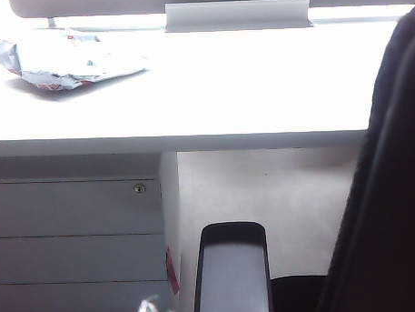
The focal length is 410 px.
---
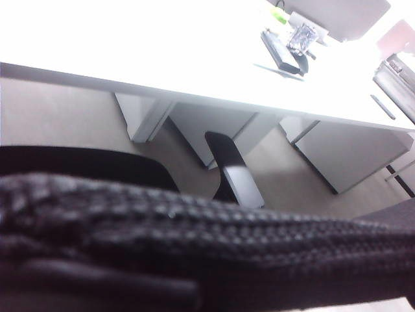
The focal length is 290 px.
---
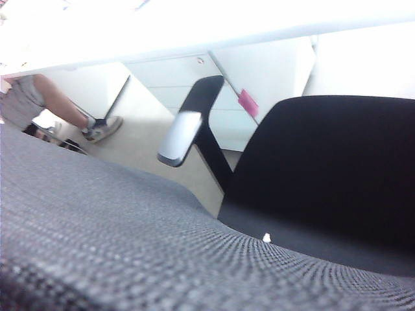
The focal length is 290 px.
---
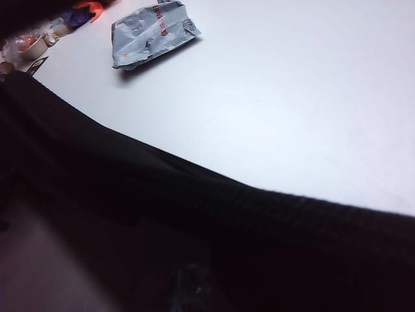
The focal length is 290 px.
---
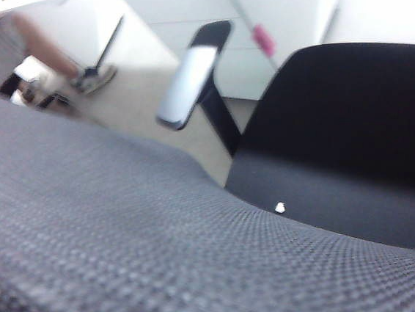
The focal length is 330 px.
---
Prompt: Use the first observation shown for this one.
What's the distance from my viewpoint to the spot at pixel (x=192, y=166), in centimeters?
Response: Approximately 201.7 cm.

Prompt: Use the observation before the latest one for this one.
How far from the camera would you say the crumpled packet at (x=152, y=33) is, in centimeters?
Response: Approximately 71.0 cm.

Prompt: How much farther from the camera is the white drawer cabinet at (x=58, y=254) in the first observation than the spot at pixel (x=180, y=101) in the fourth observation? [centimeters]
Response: 26.0 cm.

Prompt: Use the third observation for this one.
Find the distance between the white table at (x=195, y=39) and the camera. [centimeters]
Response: Approximately 54.3 cm.

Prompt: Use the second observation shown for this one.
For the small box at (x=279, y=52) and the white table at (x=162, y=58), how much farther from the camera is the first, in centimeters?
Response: Approximately 35.8 cm.

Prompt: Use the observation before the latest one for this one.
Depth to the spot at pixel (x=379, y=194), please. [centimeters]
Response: Approximately 29.9 cm.

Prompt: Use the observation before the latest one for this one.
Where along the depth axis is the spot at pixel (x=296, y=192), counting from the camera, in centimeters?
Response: Approximately 34.0 cm.

